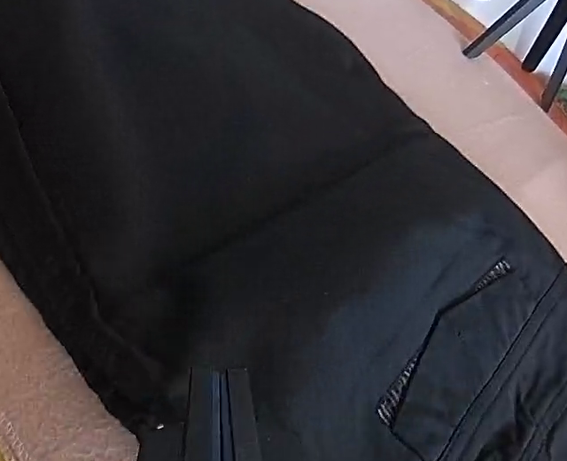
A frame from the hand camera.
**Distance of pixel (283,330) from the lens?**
7.4 in.

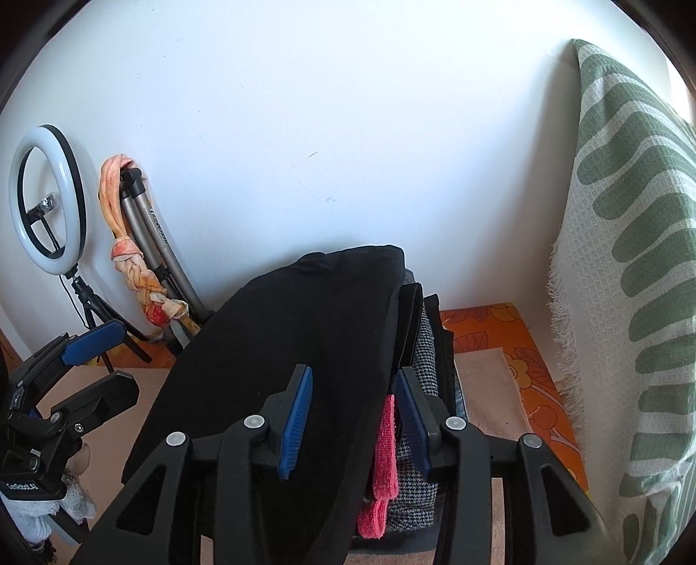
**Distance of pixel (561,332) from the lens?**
9.7 in.

